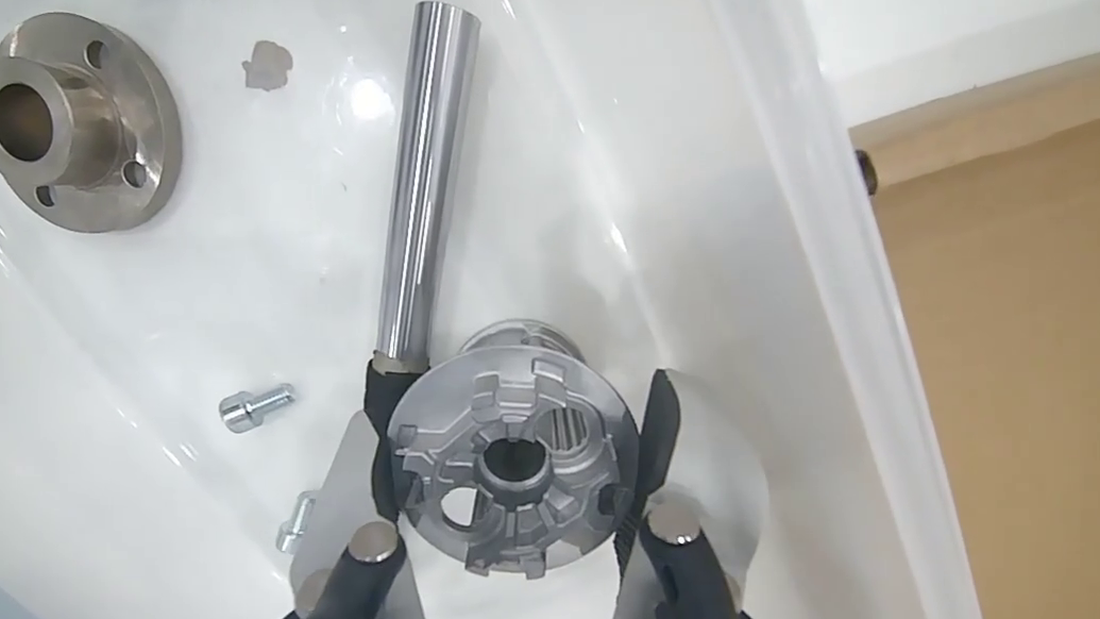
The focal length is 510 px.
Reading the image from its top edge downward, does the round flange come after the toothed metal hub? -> no
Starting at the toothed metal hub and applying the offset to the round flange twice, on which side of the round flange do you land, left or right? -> left
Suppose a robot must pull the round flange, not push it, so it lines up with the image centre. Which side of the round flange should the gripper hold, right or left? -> right
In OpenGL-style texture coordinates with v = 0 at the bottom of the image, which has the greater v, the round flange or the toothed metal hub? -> the round flange
